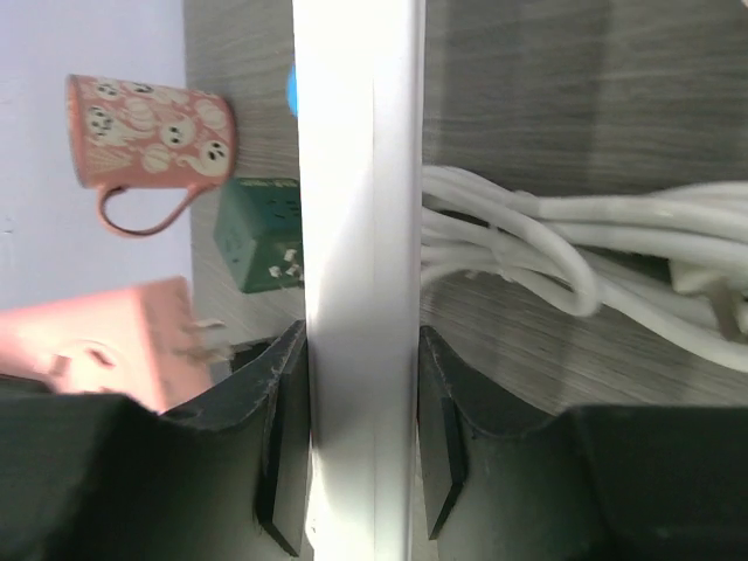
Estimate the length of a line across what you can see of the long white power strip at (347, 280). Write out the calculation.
Actual span ≈ 2.8 cm
Edges: (305, 280), (418, 280)
Span in the image = 418 - 305 = 113 px
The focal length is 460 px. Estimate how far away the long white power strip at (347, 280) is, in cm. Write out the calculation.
Depth = focal length × actual span / span in the image = 460 × 2.8 / 113 = 11.4 cm
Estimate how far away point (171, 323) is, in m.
0.169
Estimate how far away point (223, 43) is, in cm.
40.3
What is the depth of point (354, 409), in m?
0.120
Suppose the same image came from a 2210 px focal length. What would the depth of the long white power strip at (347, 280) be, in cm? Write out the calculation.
Depth = focal length × actual span / span in the image = 2210 × 2.8 / 113 = 54.8 cm
